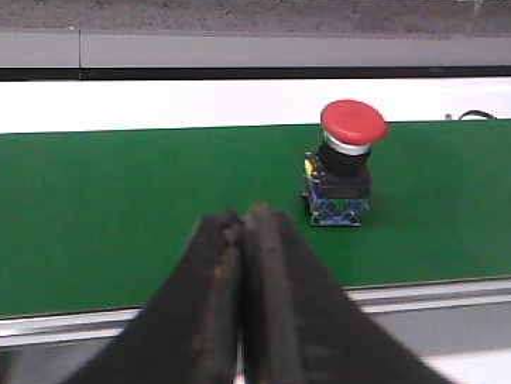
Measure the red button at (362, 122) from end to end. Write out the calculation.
Actual size ≈ 3.7 cm
Edge pixels: (321, 122), (386, 122)
Apparent size = 386 - 321 = 65 px
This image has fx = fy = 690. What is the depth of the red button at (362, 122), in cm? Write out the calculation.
Depth = focal length * actual size / apparent size = 690 * 3.7 / 65 = 39.3 cm
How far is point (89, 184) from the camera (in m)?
0.431
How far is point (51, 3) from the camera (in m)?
0.591
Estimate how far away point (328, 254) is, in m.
0.403
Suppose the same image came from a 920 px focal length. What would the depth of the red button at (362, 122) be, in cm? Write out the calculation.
Depth = focal length * actual size / apparent size = 920 * 3.7 / 65 = 52.4 cm
